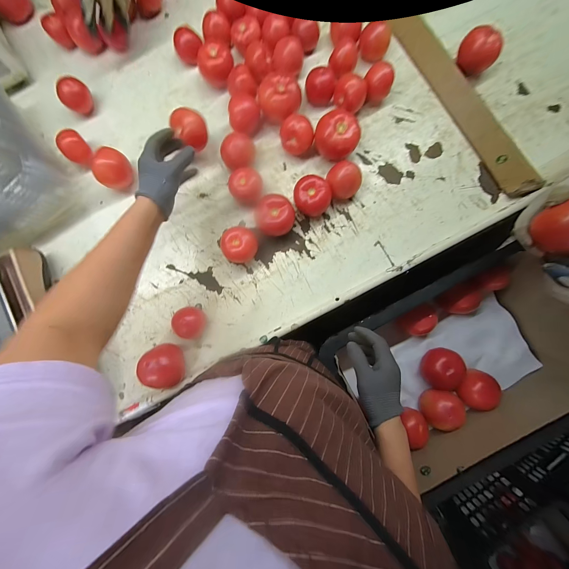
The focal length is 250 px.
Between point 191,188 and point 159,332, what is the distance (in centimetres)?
31.1

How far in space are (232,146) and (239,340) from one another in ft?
1.28

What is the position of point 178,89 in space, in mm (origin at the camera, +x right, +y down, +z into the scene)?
(-239, -438, 566)

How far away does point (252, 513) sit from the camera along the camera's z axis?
12.8 cm

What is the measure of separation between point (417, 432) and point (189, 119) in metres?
0.77

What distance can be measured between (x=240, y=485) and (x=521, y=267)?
2.240ft

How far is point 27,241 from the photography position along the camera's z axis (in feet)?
1.78

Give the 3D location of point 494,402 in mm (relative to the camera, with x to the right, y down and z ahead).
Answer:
(443, 248, 530)

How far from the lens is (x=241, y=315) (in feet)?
1.69

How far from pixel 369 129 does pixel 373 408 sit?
21.68 inches

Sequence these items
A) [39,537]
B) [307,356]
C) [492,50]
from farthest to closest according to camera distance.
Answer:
1. [492,50]
2. [307,356]
3. [39,537]

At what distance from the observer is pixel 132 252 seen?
0.35 metres

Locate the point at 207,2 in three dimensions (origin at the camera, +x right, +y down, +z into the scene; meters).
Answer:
(-0.181, -0.662, 0.592)

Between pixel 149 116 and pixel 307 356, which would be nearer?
pixel 307 356

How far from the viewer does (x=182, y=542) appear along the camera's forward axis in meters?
0.11

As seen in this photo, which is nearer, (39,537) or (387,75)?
(39,537)

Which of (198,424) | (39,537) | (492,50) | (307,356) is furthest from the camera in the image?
(492,50)

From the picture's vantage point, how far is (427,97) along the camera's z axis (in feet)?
1.81

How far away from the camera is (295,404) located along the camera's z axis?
196 millimetres

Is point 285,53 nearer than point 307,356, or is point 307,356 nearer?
point 307,356

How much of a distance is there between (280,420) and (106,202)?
600 millimetres

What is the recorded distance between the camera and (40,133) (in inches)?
20.51

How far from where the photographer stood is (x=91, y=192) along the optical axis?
54.5 centimetres
